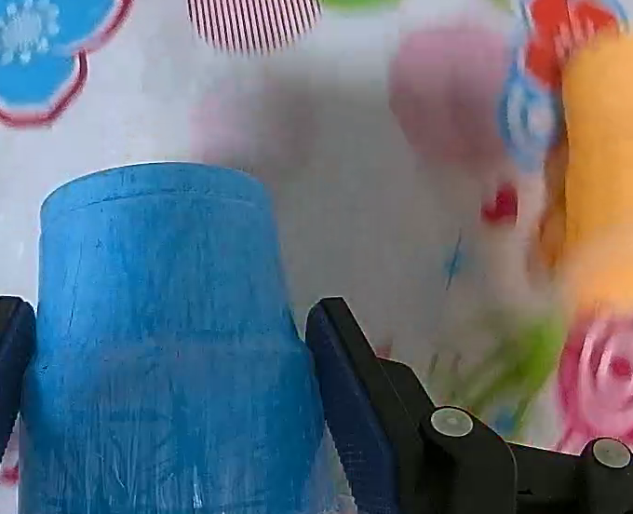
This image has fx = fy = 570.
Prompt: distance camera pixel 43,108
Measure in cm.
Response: I'd say 18.4 centimetres.

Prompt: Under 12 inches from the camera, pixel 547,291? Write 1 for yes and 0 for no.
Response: 1

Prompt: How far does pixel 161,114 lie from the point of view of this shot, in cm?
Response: It's roughly 18.7 centimetres from the lens.

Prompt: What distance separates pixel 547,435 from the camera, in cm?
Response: Depth: 17.1 centimetres.

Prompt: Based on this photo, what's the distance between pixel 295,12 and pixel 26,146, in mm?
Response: Best guess: 111 millimetres.

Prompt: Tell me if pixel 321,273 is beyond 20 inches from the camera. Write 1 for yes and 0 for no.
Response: 0

